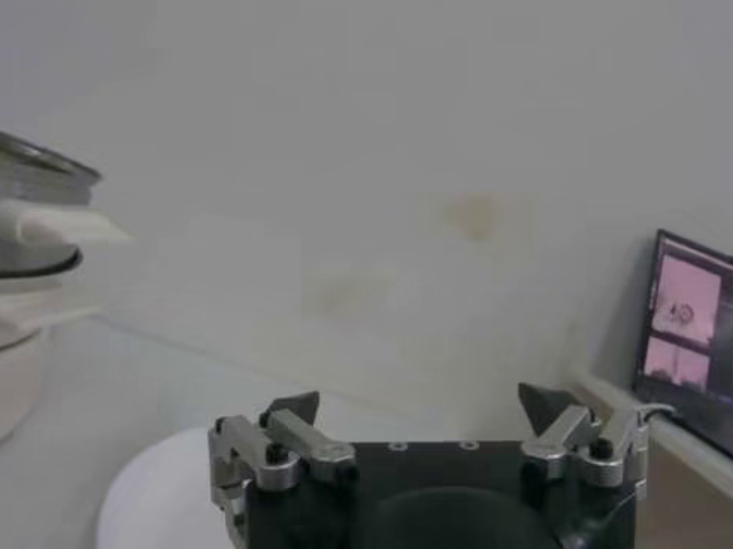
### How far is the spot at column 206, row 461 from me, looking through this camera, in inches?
17.6 inches

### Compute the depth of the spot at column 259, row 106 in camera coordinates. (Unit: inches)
27.2 inches

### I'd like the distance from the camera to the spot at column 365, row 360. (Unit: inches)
29.1 inches

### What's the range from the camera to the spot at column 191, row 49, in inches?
26.8 inches

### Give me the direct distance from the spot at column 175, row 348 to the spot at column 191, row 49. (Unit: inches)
15.8 inches

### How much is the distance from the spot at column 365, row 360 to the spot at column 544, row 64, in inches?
20.4 inches

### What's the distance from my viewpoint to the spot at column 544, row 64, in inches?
28.6 inches

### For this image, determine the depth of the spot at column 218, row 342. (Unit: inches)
27.9 inches

